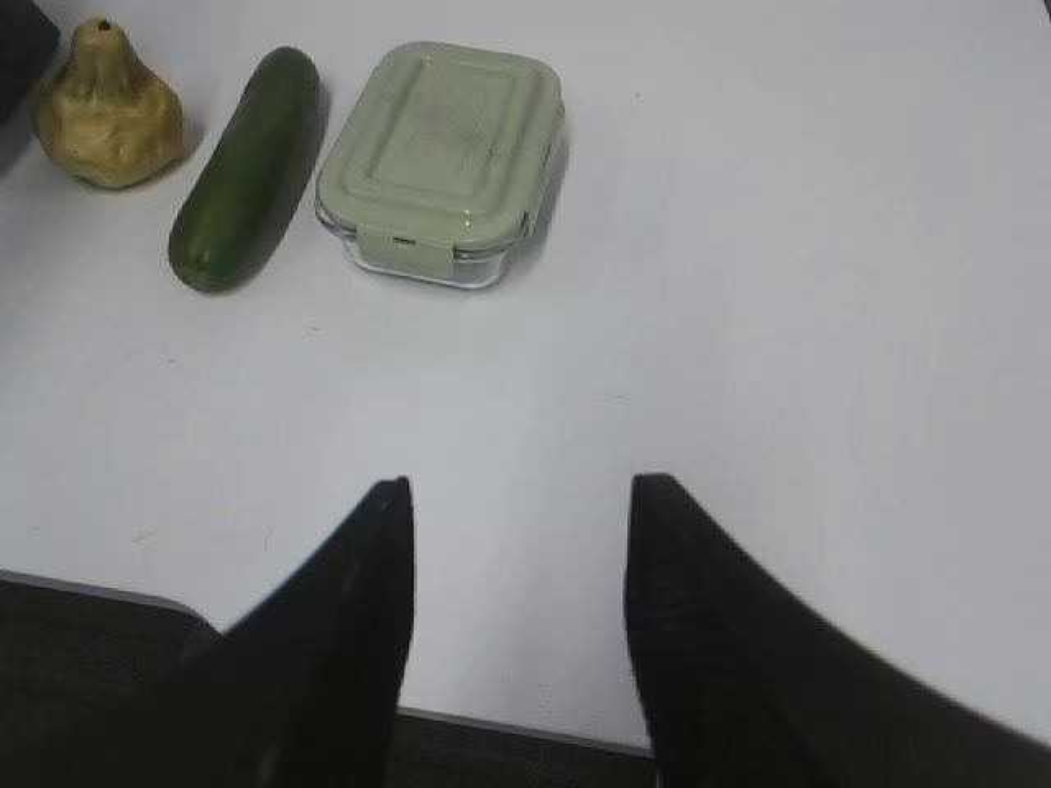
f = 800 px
[request] From where this photo was taken, how far away is the pear at [107, 115]? I need it in metres. Leave out the unit.
[reply] 0.415
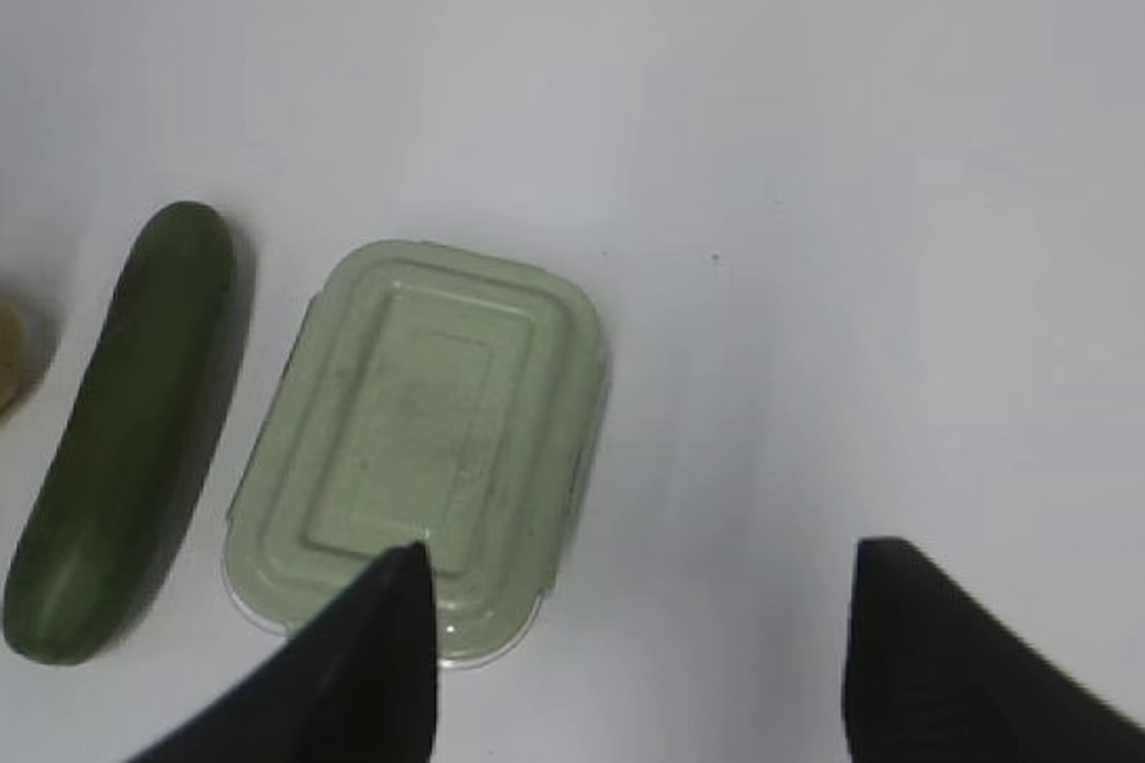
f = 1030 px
[request] From where this photo was taken, how far away is the lunch box at [418, 447]? I need it in metres. Leave out the unit.
[reply] 0.343
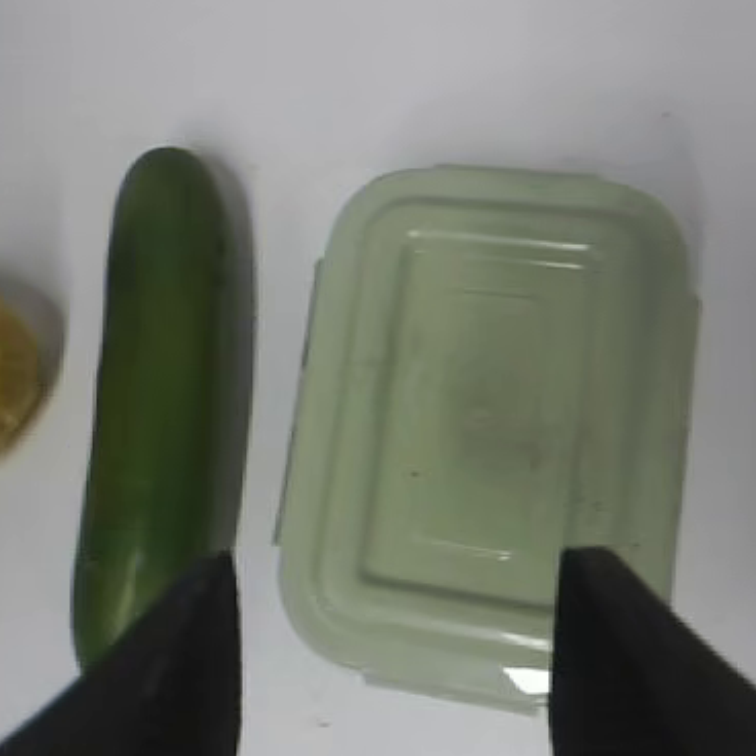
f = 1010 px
[request] From where this photo was taken, how far away is the box at [487, 430]? I need it in metres. Leave out the unit.
[reply] 0.268
